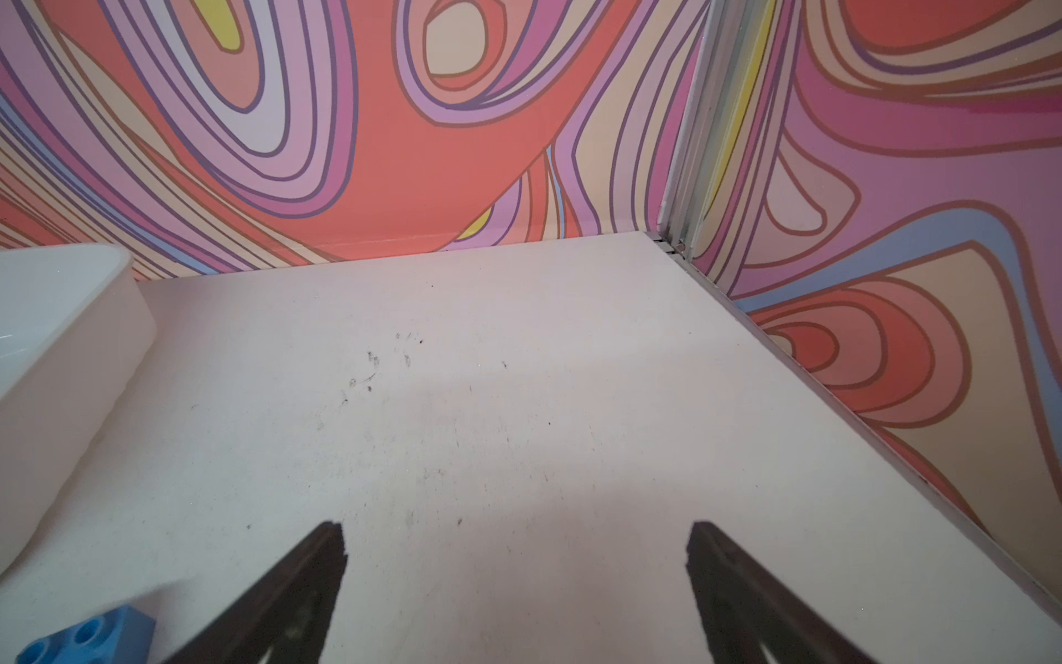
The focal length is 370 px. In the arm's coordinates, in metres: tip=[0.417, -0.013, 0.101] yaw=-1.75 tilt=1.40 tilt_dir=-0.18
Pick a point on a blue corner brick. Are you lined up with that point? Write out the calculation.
Blue corner brick: at (112, 637)
Spot straight below the gripper: (509, 661)
Gap right in the picture ≈ -0.152 m
Gap up in the picture ≈ 0.005 m
Picture right, in the arm's axes = (cos(yaw), sin(yaw)) = (cos(-1.75), sin(-1.75)) = (-0.178, -0.984)
Picture up, in the arm's axes = (-sin(yaw), cos(yaw)) = (0.984, -0.178)
Move = gap right × picture right + gap up × picture up = -0.152 × (-0.178, -0.984) + 0.005 × (0.984, -0.178) = (0.032, 0.149) m
Goal = tip + move = (0.417, -0.013) + (0.032, 0.149) = (0.449, 0.136) m
Distance to move = √(0.032² + 0.149²) = 0.152 m
Lined up (within 0.02 m)? 0.152 ≥ 0.02, so no
